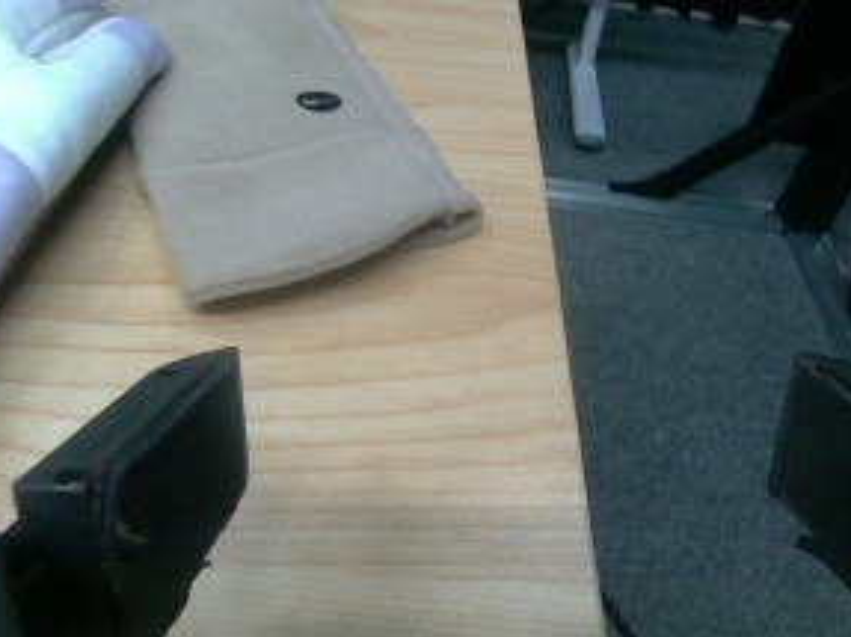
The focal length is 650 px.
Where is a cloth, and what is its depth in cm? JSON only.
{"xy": [297, 179], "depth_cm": 18.5}
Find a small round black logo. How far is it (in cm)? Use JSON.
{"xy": [321, 102], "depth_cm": 21.1}
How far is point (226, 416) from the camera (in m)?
0.087
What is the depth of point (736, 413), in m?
0.962
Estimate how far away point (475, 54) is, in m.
0.277
